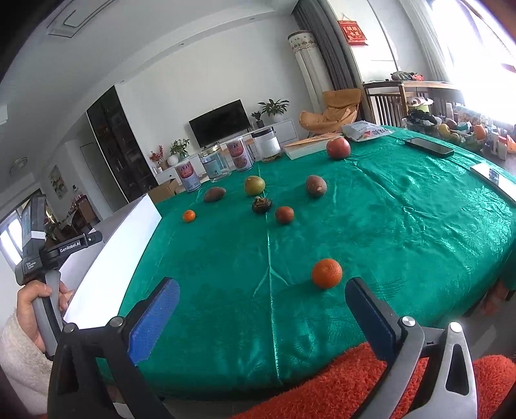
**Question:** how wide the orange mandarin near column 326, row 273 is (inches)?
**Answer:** About 1.4 in.

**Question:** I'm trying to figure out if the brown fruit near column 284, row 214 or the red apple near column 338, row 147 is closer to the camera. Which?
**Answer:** The brown fruit.

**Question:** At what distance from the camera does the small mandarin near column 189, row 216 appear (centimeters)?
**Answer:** About 49.0 cm.

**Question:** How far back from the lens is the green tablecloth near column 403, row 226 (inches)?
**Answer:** About 9.2 in.

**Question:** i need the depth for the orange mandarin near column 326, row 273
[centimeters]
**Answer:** About 19.9 cm.

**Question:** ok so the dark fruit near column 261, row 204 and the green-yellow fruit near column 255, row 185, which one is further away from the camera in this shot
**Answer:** The green-yellow fruit.

